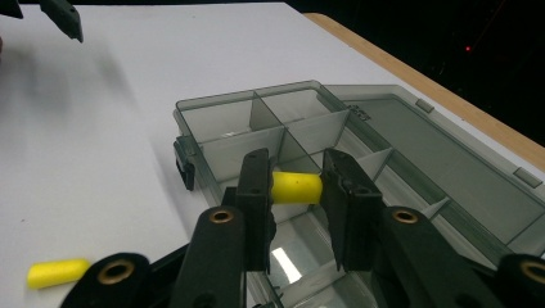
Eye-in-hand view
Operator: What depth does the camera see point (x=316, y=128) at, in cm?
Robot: 22.3 centimetres.
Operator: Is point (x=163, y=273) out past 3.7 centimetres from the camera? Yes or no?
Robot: Yes.
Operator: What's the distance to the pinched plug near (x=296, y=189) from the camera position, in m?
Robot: 0.098 metres.
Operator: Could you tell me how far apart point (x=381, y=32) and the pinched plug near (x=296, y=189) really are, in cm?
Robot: 152.0 centimetres.
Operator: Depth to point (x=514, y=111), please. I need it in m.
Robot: 1.563 metres.
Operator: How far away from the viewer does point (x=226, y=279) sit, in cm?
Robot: 5.1 centimetres.
